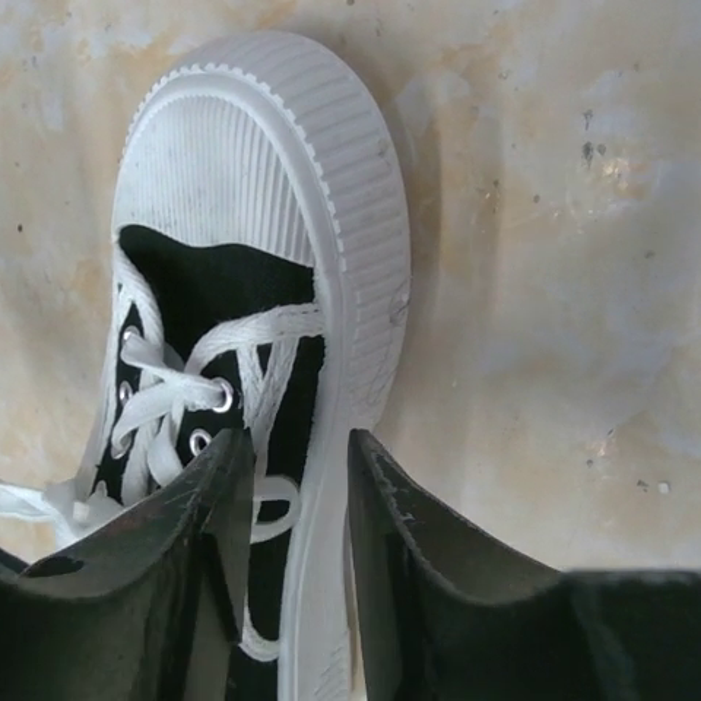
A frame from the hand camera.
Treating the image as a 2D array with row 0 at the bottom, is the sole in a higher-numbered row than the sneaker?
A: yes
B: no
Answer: A
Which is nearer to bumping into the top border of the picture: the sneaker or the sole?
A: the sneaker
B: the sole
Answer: B
